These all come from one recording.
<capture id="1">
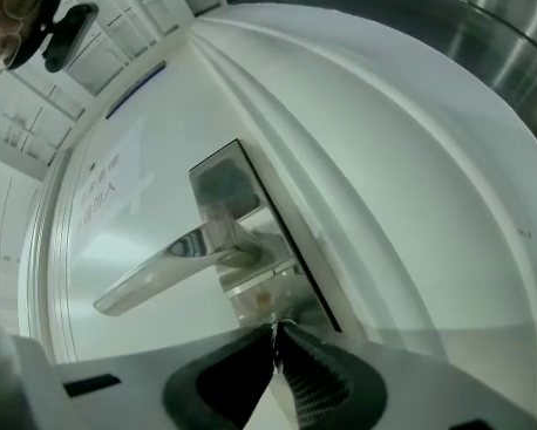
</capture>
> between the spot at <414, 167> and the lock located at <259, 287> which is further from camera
The lock located at <259, 287>
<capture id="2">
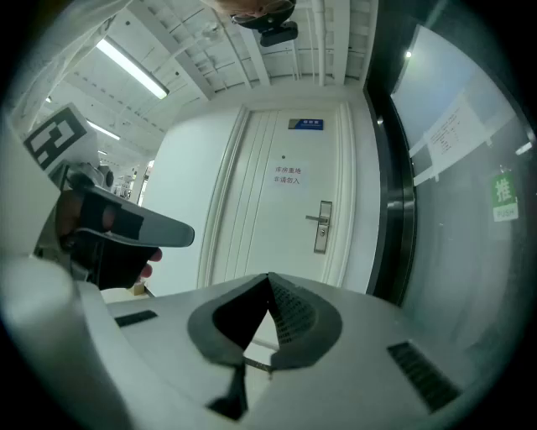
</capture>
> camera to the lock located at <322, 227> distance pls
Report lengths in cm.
76.9 cm
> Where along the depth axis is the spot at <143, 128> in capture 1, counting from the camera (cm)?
32.2 cm
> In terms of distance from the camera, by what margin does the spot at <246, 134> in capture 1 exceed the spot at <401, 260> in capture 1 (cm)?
11.6 cm
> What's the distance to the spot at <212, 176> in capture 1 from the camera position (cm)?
18.3 cm
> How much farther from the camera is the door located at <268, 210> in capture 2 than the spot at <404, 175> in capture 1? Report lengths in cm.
81.2 cm
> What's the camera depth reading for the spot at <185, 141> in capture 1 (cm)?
23.5 cm
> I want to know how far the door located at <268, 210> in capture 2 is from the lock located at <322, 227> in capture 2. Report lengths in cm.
37.6 cm
